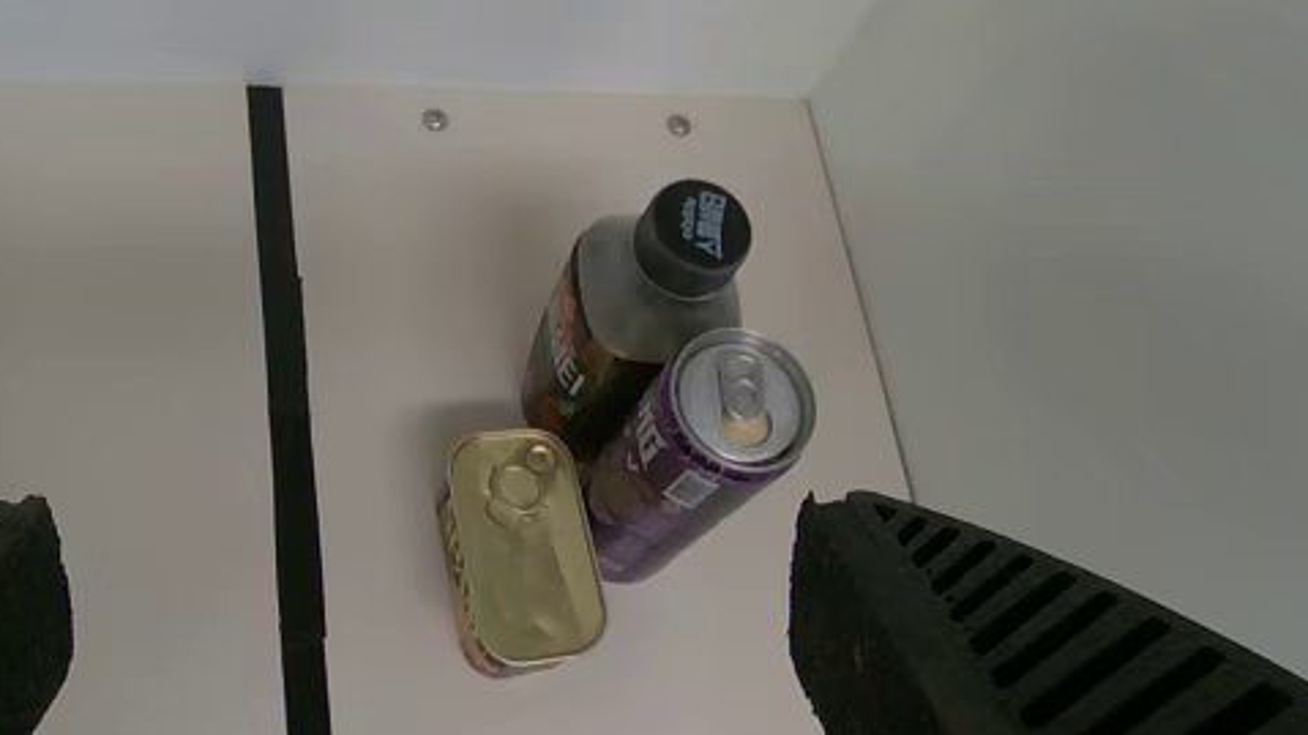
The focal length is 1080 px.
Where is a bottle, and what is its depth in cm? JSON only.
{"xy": [648, 282], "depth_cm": 39.3}
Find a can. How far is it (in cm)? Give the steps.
Pixel: (719, 430)
Edges: (636, 406), (737, 506)
Size in the image = √((737 - 636)² + (506 - 406)²) = 142 px
Physical size ≈ 5.1 cm
Distance from the camera = focal length × physical size / size in the image = 1080 × 5.1 / 142 = 38.8 cm
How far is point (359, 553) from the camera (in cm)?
48.2
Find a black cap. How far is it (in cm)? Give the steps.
Pixel: (689, 241)
Edges: (661, 286), (723, 193)
Size in the image = √((723 - 661)² + (286 - 193)²) = 112 px
Physical size ≈ 4.1 cm
Distance from the camera = focal length × physical size / size in the image = 1080 × 4.1 / 112 = 39.5 cm
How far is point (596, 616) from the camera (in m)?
0.444
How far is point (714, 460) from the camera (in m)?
0.368
